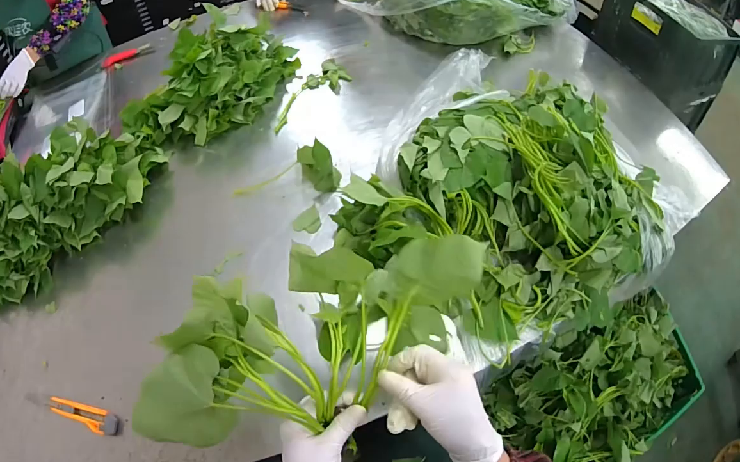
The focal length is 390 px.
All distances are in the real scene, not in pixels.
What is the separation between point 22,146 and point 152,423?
1111 millimetres

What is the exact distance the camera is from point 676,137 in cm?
80.3

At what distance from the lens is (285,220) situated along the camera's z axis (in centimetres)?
66.0

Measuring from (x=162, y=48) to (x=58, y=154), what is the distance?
2.034 ft

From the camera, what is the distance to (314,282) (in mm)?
387

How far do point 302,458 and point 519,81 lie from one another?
1.013m

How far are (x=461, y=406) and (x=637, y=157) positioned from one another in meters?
0.750

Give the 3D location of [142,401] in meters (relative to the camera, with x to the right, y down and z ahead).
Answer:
(-0.185, 0.145, 0.264)

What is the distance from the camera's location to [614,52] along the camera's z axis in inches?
40.82

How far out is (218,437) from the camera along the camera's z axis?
11.46 inches

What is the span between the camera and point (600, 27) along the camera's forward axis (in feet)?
3.518

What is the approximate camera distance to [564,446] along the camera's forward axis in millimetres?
609

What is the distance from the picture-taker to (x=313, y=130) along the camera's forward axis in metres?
3.964

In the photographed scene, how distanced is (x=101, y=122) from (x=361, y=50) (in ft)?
2.551

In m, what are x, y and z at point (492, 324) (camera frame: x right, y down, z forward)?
(0.179, 0.137, 0.541)

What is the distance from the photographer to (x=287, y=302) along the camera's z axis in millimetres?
600

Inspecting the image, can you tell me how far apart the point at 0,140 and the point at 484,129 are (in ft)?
4.101

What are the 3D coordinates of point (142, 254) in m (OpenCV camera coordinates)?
(-0.435, 0.050, 0.665)
